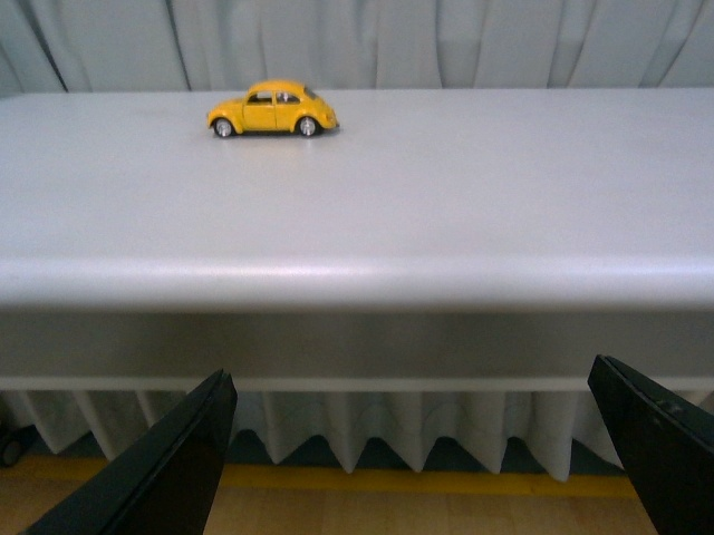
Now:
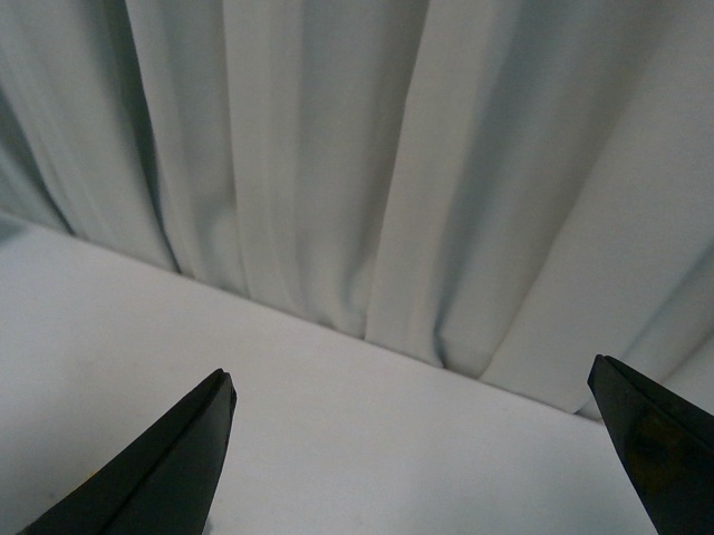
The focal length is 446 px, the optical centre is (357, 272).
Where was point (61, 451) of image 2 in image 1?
hidden
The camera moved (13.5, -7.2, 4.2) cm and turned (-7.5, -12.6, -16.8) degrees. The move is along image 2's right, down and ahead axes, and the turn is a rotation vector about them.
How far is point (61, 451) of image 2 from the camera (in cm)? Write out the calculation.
Match in image 1: hidden, so can't triangulate
Estimated depth ≈ 37.9 cm
